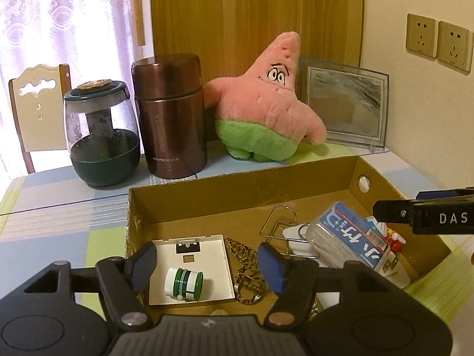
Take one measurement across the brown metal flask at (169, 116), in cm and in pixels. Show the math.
Physical span: about 10.3 cm
Edge pixels: (139, 120), (203, 113)
Apparent span = sqrt((203 - 139)^2 + (120 - 113)^2) = 64 px
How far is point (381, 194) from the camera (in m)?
0.296
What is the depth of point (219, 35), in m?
0.402
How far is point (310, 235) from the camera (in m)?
0.232
